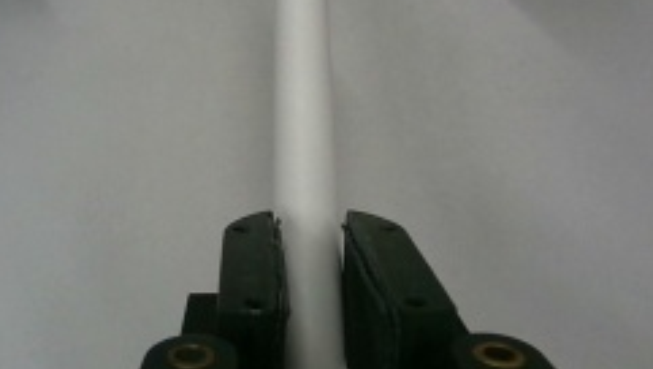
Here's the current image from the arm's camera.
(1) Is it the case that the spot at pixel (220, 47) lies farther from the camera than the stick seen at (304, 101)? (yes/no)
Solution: Yes.
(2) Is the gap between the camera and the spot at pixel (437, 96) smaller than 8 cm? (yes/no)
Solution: No.
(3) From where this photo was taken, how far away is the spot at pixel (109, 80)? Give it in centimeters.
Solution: 19.0 cm.
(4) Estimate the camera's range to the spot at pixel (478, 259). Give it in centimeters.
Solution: 15.4 cm.
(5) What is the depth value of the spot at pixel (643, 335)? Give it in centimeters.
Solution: 14.3 cm.
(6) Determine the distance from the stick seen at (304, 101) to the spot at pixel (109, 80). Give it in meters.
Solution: 0.114 m.
